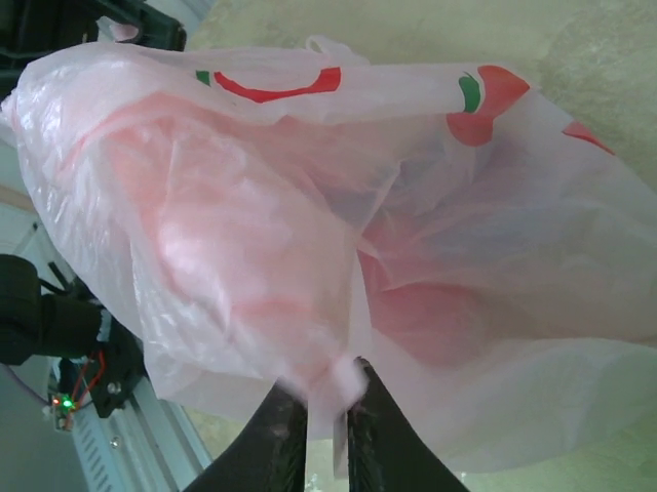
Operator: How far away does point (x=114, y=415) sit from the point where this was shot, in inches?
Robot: about 15.9 inches
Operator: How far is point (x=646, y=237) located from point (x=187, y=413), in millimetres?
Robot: about 361 millimetres
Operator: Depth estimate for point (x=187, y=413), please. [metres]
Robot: about 0.356 metres
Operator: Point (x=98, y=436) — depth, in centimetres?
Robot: about 40.5 centimetres
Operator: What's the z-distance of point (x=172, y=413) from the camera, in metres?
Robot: about 0.365 metres
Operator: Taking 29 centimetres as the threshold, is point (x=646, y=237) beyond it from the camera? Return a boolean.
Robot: false
